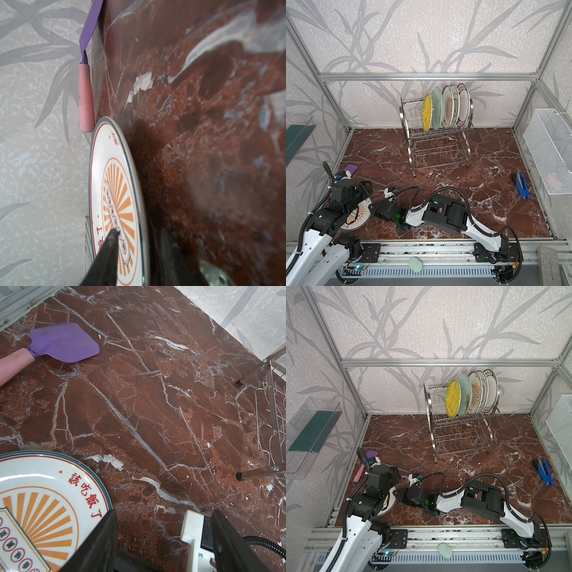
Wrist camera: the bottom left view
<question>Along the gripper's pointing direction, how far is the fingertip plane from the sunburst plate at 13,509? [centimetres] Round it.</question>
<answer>About 6 centimetres along the axis.</answer>
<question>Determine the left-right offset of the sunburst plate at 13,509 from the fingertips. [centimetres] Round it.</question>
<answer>Roughly 17 centimetres left for the sunburst plate at 13,509.</answer>
